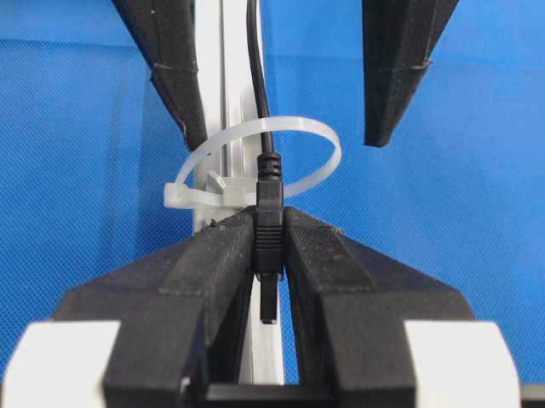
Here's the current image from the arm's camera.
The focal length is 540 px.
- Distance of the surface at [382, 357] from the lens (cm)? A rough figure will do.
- Looks like 6 centimetres.
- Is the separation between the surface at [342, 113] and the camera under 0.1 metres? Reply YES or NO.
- NO
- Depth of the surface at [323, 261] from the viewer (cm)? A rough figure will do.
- Roughly 10 centimetres from the viewpoint.
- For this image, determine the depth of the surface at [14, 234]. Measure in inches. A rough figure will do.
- About 8 inches from the camera.
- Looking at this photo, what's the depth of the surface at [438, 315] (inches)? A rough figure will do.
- Roughly 3 inches from the viewpoint.
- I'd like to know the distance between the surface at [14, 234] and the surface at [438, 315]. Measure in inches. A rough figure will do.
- Roughly 7 inches.
